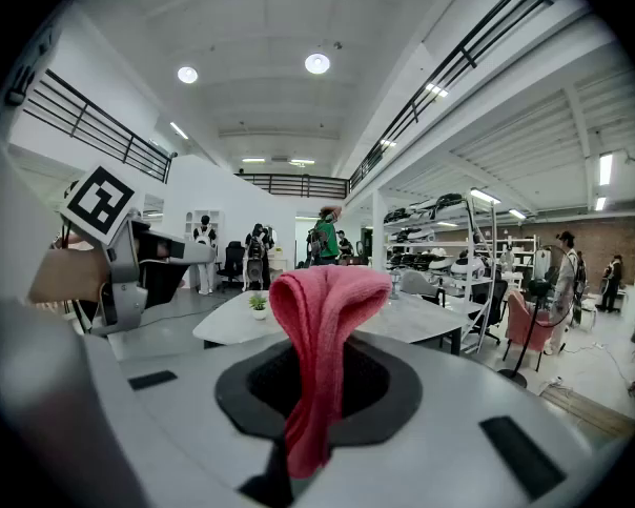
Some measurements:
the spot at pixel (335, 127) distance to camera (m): 5.00
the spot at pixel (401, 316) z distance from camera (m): 0.67
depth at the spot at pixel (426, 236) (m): 2.10
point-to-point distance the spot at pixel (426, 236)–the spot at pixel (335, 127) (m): 5.43
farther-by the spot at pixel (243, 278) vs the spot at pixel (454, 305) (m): 2.09
